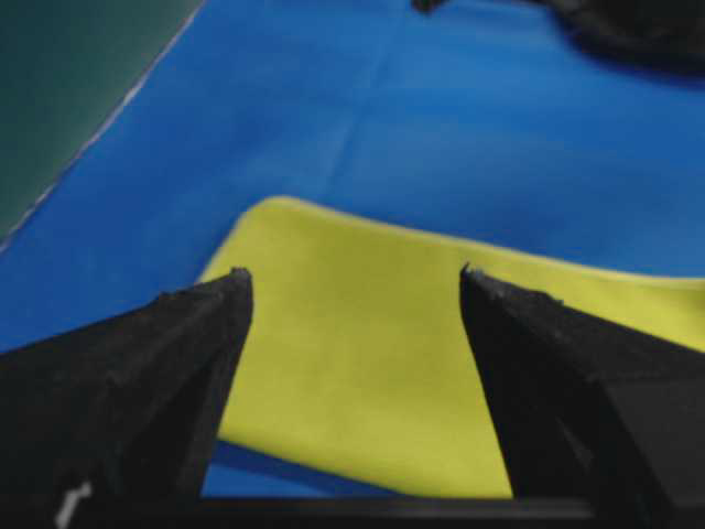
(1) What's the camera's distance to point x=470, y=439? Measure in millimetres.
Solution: around 314 millimetres
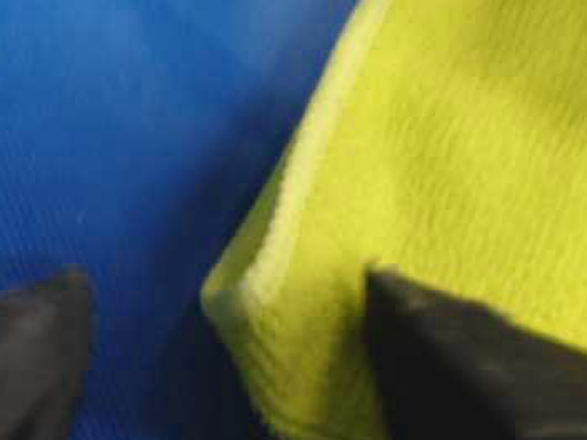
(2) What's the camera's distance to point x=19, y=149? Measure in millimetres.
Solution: around 178 millimetres
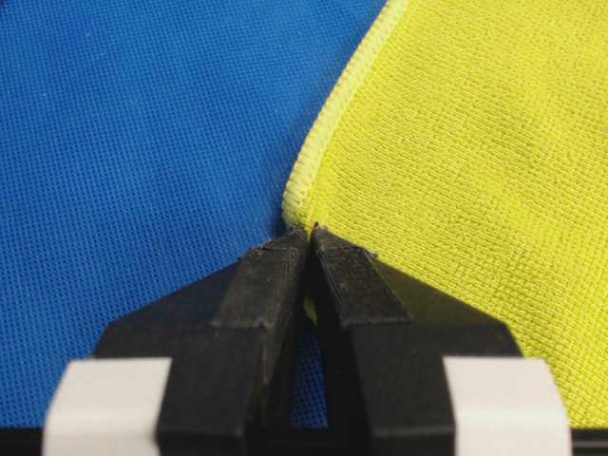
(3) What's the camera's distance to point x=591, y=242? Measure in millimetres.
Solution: around 167 millimetres
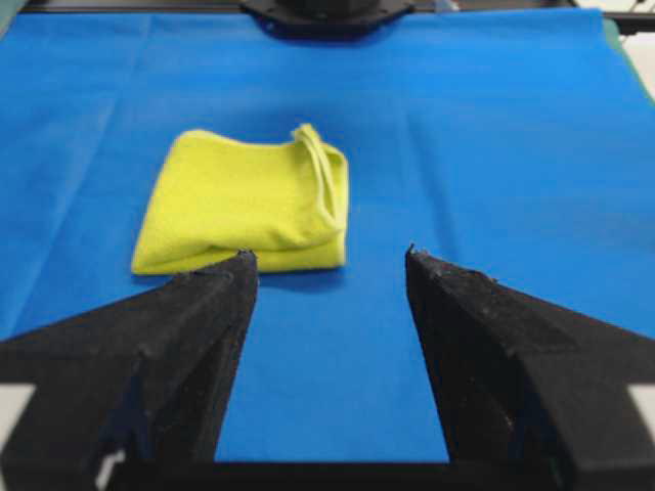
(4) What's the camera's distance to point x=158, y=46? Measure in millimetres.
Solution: around 689 millimetres
